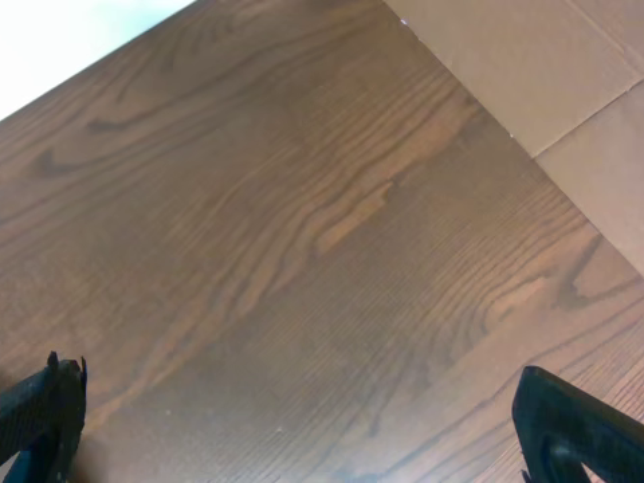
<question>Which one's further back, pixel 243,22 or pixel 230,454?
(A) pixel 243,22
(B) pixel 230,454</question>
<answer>A</answer>
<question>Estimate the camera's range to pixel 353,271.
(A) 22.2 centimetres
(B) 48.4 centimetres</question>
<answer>B</answer>
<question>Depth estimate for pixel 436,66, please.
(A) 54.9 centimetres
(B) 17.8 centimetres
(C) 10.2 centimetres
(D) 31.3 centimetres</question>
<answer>A</answer>
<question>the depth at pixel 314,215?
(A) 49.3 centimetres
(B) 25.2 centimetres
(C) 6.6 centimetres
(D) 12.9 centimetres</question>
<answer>A</answer>
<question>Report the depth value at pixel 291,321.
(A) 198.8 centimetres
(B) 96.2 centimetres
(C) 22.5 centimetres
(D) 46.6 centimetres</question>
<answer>D</answer>
